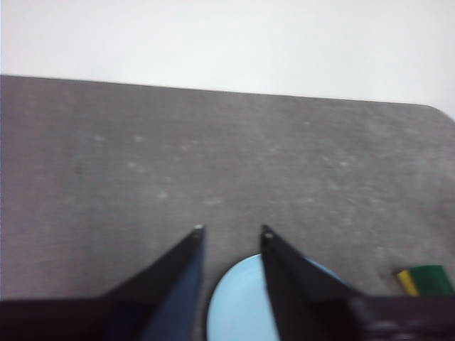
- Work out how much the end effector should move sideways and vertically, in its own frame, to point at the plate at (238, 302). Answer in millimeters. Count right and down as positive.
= 7, 211
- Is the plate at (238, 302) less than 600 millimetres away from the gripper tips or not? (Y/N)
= Y
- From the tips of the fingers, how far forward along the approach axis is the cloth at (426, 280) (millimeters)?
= 254
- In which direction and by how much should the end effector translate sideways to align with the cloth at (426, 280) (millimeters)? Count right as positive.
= 268
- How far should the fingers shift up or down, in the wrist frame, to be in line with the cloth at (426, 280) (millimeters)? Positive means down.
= 229
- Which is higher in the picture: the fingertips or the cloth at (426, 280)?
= the fingertips
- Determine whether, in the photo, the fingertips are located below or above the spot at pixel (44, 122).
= below
